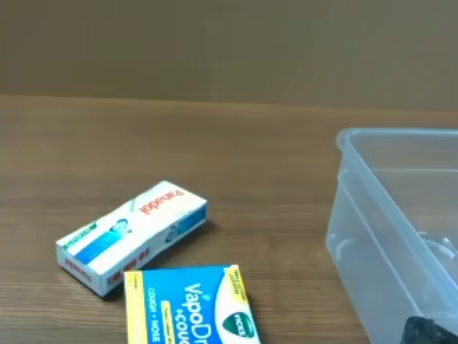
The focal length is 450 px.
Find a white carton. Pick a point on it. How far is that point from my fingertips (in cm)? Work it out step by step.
Where the fingertips would meet: at (179, 339), depth ~ 9.5 cm
White carton: at (117, 243), depth ~ 32.8 cm
Forward = object depth - fingertip depth = 32.8 - 9.5 = 23.3 cm
Right of the fingertips ~ -4.7 cm
Down from the fingertips ~ 1.2 cm
Straight-line distance = sqrt(forward**2 + right**2 + down**2) = sqrt(23.3**2 + (-4.7)**2 + 1.2**2) = 23.8 cm
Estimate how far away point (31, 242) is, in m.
0.37
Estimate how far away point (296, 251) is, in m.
0.37
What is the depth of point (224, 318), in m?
0.27
